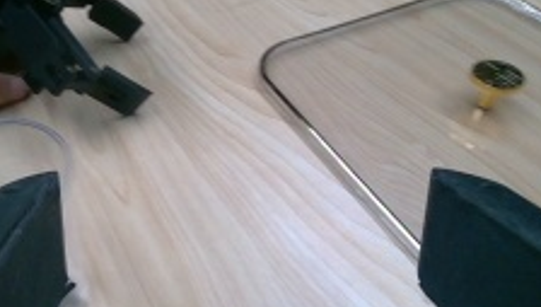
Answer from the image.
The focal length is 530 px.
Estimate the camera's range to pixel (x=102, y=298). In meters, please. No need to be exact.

About 0.26 m.

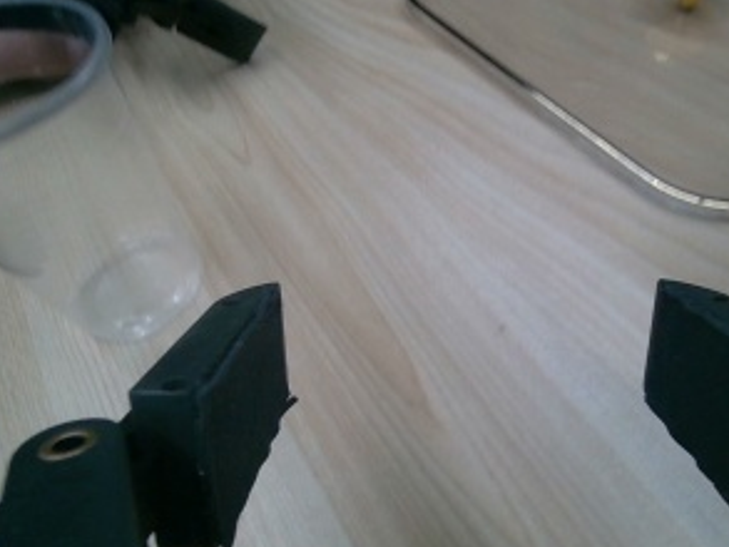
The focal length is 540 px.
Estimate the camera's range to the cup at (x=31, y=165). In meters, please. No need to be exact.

About 0.14 m.

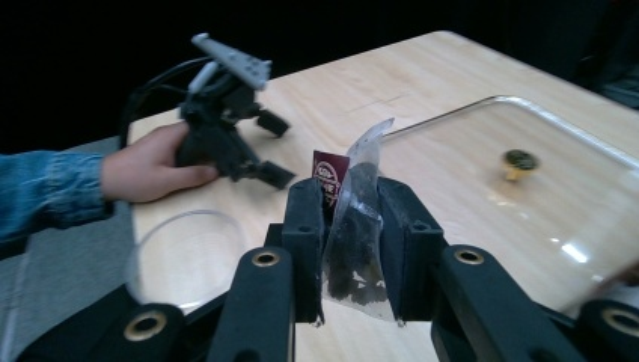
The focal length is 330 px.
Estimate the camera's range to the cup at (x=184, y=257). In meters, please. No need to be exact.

About 0.31 m.

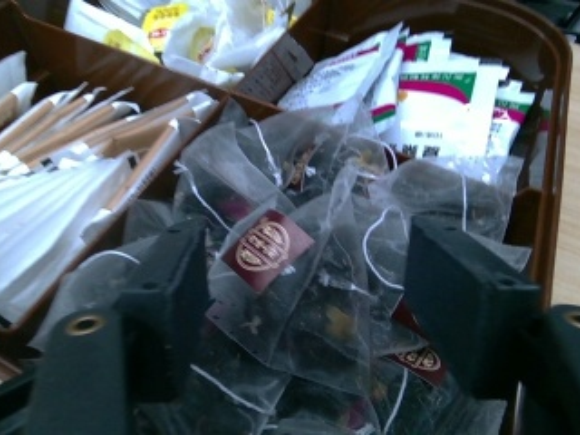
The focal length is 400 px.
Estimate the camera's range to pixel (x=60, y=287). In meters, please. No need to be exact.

About 0.11 m.

